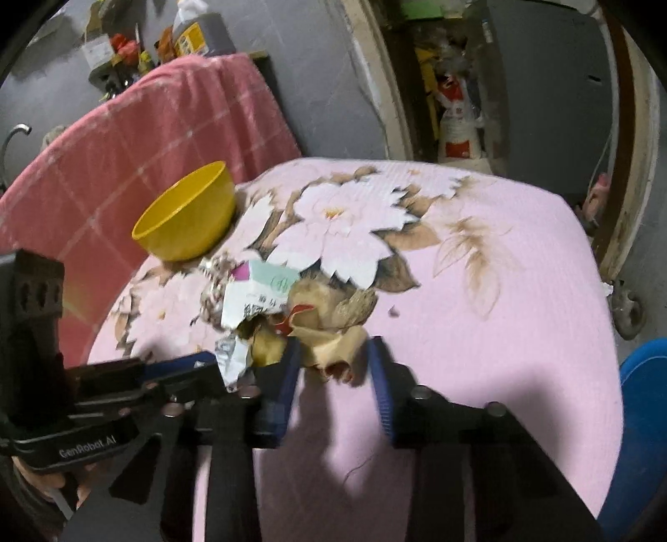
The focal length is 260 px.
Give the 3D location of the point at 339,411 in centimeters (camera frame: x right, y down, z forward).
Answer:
(0.4, 6.0, 10.4)

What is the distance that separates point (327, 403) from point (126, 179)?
0.365 m

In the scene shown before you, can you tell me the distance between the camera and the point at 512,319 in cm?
9.4

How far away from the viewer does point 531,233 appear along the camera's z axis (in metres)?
0.120

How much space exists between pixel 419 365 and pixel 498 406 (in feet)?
0.141

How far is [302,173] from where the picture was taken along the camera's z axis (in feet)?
0.826

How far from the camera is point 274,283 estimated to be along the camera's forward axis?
158mm

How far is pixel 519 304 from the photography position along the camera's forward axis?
3.80 inches

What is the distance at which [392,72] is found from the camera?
1.385 ft

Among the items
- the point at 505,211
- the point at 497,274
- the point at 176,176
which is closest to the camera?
the point at 497,274

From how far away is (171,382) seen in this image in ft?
0.359

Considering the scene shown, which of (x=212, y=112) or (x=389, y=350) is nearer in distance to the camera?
(x=389, y=350)

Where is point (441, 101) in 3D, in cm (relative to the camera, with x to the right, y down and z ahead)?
(58.6, -93.5, 102.6)

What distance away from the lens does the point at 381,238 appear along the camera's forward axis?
5.94 inches

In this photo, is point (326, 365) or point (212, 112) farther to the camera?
point (212, 112)

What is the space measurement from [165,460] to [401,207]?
0.174 metres

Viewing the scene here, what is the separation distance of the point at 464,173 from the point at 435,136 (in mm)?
1311

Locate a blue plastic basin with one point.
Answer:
(642, 417)
